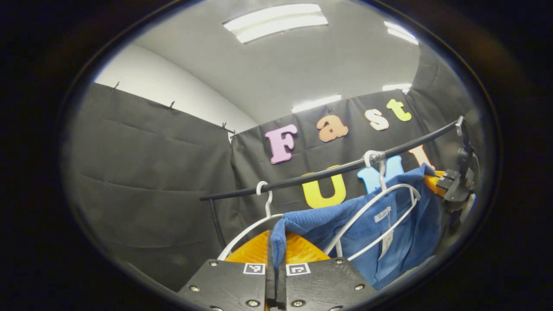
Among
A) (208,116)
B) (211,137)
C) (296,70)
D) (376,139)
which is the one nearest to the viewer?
(376,139)

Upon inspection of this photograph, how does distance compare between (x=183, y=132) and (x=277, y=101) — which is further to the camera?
(x=277, y=101)

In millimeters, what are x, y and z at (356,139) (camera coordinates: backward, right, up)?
(-880, 591, 141)

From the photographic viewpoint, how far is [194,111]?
1.35 m

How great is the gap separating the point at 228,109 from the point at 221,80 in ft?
2.04

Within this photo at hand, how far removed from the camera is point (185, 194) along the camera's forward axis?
68.5 cm

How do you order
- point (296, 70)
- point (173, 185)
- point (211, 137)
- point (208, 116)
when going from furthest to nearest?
point (296, 70) > point (208, 116) > point (211, 137) > point (173, 185)

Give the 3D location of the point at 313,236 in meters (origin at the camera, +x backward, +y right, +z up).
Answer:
(-0.153, 0.052, -0.123)

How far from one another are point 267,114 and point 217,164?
7.126ft

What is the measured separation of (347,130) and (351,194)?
1.747 feet

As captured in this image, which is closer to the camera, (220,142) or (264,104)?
(220,142)

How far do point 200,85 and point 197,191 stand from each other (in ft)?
6.11

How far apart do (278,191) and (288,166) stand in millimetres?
231

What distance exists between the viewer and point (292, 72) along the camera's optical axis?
1865 mm

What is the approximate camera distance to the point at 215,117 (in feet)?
5.53

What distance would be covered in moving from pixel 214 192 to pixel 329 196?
0.79 metres

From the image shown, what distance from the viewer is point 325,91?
2.25 meters

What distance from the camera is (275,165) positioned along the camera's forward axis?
106.8 cm

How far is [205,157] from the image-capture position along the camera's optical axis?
965mm

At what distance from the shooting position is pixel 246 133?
1.27 metres

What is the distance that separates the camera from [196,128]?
100.6 cm

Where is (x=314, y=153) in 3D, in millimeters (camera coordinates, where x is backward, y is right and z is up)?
(-980, 284, 26)
